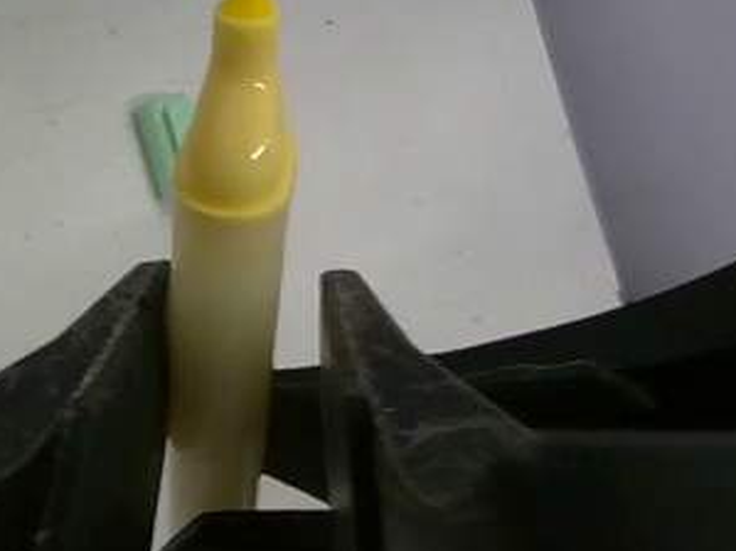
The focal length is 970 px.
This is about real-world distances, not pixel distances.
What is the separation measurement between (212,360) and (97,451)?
1.67 inches

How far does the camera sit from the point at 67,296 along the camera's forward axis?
0.34 meters

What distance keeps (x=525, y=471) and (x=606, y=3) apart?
651mm

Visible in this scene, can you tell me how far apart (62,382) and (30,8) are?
0.938 ft

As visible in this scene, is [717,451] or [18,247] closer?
[717,451]

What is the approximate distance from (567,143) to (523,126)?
0.168ft

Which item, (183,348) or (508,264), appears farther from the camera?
(508,264)

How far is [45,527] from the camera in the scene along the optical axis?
73mm

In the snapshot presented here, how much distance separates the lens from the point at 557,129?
611 millimetres

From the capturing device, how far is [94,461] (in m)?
0.09

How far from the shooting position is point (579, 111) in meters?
0.68

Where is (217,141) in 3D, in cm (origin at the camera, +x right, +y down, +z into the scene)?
(-1.7, -1.5, 10.9)

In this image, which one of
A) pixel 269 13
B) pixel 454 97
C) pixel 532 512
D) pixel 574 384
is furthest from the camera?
pixel 454 97

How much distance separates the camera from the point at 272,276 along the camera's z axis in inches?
4.93

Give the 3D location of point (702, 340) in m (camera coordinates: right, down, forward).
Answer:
(0.054, 0.010, 0.163)

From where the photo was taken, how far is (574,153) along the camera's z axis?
2.043ft

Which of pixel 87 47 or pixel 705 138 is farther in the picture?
pixel 705 138

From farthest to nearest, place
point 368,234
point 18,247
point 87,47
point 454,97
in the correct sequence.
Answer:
point 454,97, point 368,234, point 87,47, point 18,247

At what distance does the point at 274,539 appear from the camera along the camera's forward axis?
0.14 m

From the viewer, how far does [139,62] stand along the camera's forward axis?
1.236ft

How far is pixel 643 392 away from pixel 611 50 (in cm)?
52.7

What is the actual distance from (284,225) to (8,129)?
24.5cm

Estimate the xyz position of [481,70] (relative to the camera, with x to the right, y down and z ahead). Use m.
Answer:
(0.065, -0.119, 0.556)
